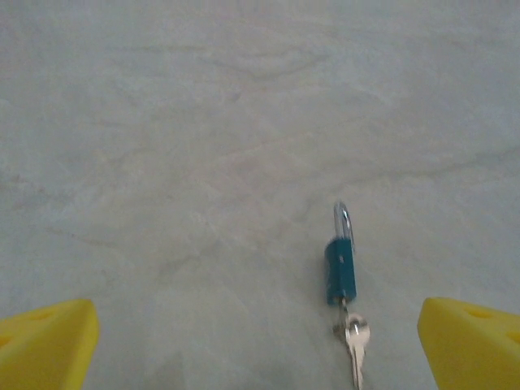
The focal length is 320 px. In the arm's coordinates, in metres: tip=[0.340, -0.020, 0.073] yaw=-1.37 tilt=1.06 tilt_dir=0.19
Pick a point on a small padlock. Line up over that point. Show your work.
Small padlock: pixel (341, 272)
Spot straight below the gripper: (256, 348)
Gap right in the picture ≈ 0.036 m
Gap up in the picture ≈ 0.026 m
Picture right, in the arm's axes = (cos(yaw), sin(yaw)) = (cos(-1.37), sin(-1.37)) = (0.199, -0.980)
Picture up, in the arm's axes = (-sin(yaw), cos(yaw)) = (0.980, 0.199)
Move = gap right × picture right + gap up × picture up = 0.036 × (0.199, -0.980) + 0.026 × (0.980, 0.199) = (0.033, -0.030) m
Target = tip + move = (0.340, -0.020) + (0.033, -0.030) = (0.373, -0.050) m
Distance to move = √(0.033² + (-0.030)²) = 0.045 m
Already lined up (within 0.02 m)? 0.045 ≥ 0.02, so no
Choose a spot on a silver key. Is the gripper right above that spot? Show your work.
Silver key: pixel (355, 345)
Spot straight below the gripper: (256, 348)
Gap right in the picture ≈ 0.043 m
Gap up in the picture ≈ 0.001 m
Picture right, in the arm's axes = (cos(yaw), sin(yaw)) = (cos(-1.37), sin(-1.37)) = (0.199, -0.980)
Picture up, in the arm's axes = (-sin(yaw), cos(yaw)) = (0.980, 0.199)
Move = gap right × picture right + gap up × picture up = 0.043 × (0.199, -0.980) + 0.001 × (0.980, 0.199) = (0.010, -0.042) m
Target = tip + move = (0.340, -0.020) + (0.010, -0.042) = (0.350, -0.062) m
Distance to move = √(0.010² + (-0.042)²) = 0.043 m
Lined up (within 0.02 m)? 0.043 ≥ 0.02, so no
